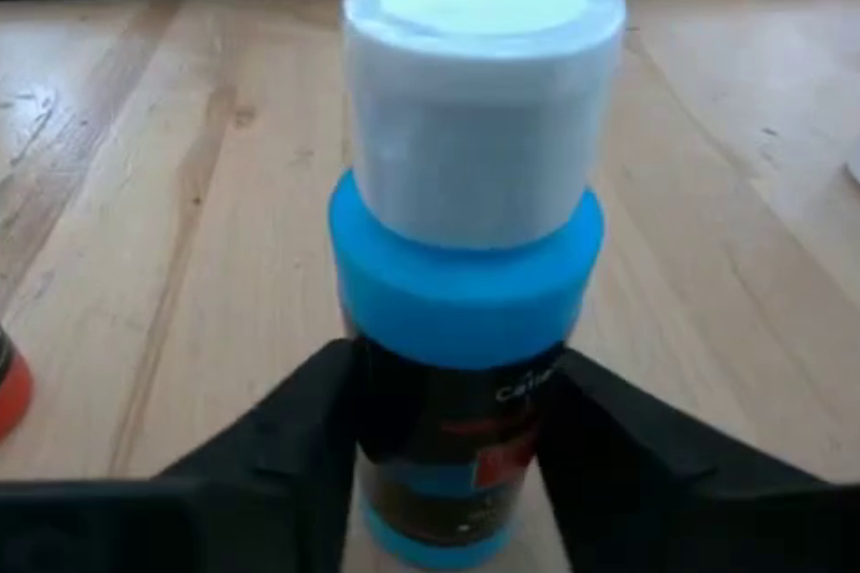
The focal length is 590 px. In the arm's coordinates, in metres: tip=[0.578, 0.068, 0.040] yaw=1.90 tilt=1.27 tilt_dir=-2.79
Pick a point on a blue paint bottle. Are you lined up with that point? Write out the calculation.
Blue paint bottle: pixel (469, 204)
Going straight down, the gripper lands at: (439, 456)
Offset right in the image ≈ 0.000 m
Offset up in the image ≈ -0.023 m (measured parallel to the ground, though from here the point appears above the landing spot)
Image right, in the arm's axes = (cos(yaw), sin(yaw)) = (cos(1.90), sin(1.90)) = (-0.323, 0.946)
Image up, in the arm's axes = (-sin(yaw), cos(yaw)) = (-0.946, -0.323)
Move = offset right × image right + offset up × image up = 0.000 × (-0.323, 0.946) + (-0.023) × (-0.946, -0.323) = (0.022, 0.007) m
Target = tip + move = (0.578, 0.068) + (0.022, 0.007) = (0.600, 0.075) m
Distance to move = √(0.022² + 0.007²) = 0.023 m
Lined up (within 0.02 m)? 0.023 ≥ 0.02, so no
